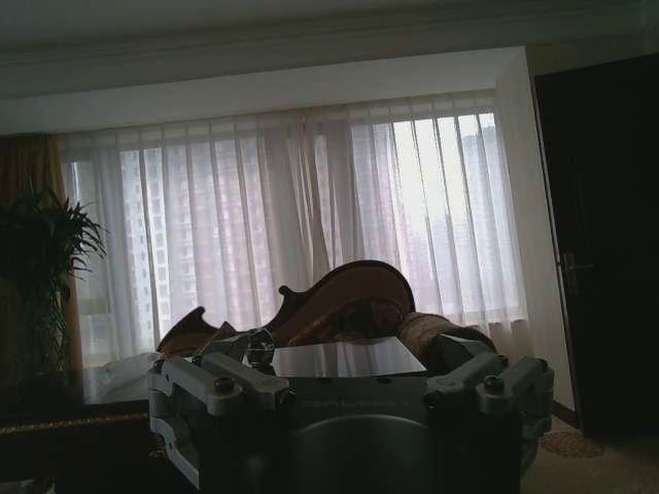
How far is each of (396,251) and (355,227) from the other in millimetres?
372

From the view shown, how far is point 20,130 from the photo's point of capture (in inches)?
113.55

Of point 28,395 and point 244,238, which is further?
point 244,238

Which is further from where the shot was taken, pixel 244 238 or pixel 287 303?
pixel 244 238

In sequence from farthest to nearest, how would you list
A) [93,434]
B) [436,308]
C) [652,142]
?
[436,308]
[652,142]
[93,434]

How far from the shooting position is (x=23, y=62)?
7.489 feet

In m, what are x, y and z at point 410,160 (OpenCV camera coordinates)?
(0.680, -0.708, 3.190)

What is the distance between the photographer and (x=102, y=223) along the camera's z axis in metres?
3.154

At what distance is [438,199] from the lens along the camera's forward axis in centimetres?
316.4

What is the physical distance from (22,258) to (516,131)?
3089 millimetres

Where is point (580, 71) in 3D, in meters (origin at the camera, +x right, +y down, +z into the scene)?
(1.369, -0.952, 2.131)

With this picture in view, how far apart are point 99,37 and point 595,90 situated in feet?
8.919

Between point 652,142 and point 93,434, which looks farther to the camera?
point 652,142

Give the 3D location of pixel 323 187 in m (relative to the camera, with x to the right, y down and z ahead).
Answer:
(-0.006, -0.486, 3.189)

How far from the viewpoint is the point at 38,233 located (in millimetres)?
2328

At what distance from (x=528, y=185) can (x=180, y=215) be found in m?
2.483

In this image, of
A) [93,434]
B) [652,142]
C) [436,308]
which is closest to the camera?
[93,434]

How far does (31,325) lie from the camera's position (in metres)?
2.368

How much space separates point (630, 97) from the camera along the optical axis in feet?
6.847

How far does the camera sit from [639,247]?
2071 millimetres

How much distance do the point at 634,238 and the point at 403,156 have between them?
1.641 meters

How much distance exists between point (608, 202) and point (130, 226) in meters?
3.206

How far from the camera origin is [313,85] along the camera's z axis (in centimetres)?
260.4
